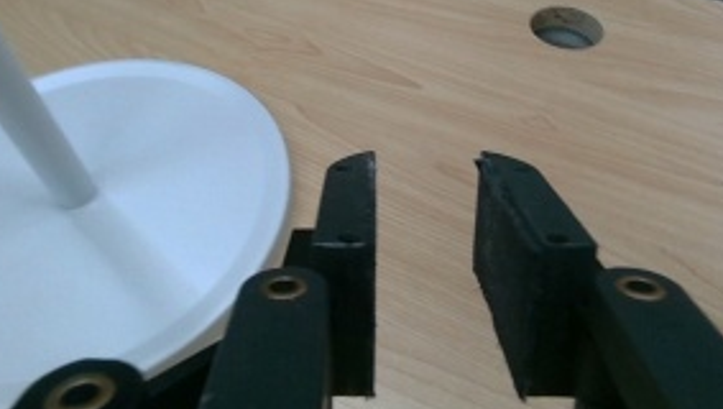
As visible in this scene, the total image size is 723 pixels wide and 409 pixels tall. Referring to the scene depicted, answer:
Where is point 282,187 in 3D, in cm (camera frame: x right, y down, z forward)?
(-3.9, -0.9, 27.7)

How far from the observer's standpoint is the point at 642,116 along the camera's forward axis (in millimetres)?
316

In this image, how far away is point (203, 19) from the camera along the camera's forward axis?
0.384 metres

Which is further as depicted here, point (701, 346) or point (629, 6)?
point (629, 6)

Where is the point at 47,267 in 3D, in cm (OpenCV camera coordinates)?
(-14.0, 2.8, 25.5)

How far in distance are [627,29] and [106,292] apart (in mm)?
352

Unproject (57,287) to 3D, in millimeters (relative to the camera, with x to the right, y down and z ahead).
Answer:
(-132, 36, 248)

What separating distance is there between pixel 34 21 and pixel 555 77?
1.173 feet

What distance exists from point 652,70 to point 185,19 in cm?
31.4

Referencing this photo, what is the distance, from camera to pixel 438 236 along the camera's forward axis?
0.887ft

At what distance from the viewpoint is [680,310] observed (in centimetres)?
6.5

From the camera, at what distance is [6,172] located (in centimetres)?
28.9

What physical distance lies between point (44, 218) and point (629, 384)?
0.277 metres

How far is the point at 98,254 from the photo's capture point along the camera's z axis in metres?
0.258

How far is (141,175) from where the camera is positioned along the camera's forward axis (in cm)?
28.5

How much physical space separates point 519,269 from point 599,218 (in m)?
0.216

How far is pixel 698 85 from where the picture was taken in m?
0.331

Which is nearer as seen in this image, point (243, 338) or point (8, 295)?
point (243, 338)

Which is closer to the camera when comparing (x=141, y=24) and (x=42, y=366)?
(x=42, y=366)

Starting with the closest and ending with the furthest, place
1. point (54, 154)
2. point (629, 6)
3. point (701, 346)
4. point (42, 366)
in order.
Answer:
1. point (701, 346)
2. point (42, 366)
3. point (54, 154)
4. point (629, 6)

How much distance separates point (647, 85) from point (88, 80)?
33.9cm

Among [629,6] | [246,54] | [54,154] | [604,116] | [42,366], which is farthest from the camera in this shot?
[629,6]

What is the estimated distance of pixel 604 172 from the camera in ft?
0.956
